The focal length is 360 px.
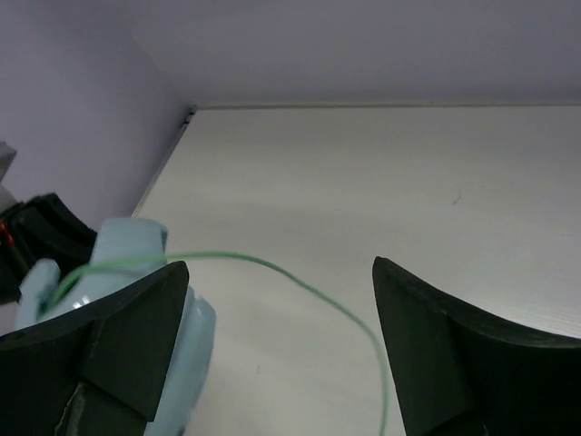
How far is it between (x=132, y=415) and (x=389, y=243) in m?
0.485

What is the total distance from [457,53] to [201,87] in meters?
0.594

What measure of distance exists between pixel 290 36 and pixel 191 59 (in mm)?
282

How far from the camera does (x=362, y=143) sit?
657mm

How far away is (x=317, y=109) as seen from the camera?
2.456 ft

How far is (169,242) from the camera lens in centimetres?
72.5

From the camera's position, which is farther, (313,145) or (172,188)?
(172,188)

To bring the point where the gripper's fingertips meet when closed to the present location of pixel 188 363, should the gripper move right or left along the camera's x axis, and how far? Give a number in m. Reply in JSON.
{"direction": "left", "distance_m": 0.048}

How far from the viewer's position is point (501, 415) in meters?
0.061

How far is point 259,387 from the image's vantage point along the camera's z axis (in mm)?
513

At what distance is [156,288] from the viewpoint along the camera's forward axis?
4.50 inches

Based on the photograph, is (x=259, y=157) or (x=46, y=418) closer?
(x=46, y=418)

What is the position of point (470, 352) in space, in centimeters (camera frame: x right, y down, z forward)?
(3.4, 2.5, 6.8)

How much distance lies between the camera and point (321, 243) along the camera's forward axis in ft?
1.930

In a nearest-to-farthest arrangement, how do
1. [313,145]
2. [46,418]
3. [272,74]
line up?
[46,418]
[313,145]
[272,74]

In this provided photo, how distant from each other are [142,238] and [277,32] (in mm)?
561

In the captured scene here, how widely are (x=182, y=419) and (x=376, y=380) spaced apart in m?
0.342

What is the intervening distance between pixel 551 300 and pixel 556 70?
33.4 cm

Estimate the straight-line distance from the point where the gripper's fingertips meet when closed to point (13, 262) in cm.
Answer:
24.4

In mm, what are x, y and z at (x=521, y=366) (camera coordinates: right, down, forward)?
(34, 22, 52)

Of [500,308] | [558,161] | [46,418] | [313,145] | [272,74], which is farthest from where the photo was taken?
[272,74]

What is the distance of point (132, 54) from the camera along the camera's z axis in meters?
0.791

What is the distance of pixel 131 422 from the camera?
97 mm

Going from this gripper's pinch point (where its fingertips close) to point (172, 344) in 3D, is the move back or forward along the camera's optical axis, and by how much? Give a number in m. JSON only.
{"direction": "back", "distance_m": 0.019}

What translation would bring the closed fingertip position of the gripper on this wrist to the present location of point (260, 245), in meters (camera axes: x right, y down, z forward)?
(-0.050, 0.025, 0.484)

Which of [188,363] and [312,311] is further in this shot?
[312,311]

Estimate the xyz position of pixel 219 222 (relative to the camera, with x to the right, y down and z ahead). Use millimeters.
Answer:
(-142, 4, 698)
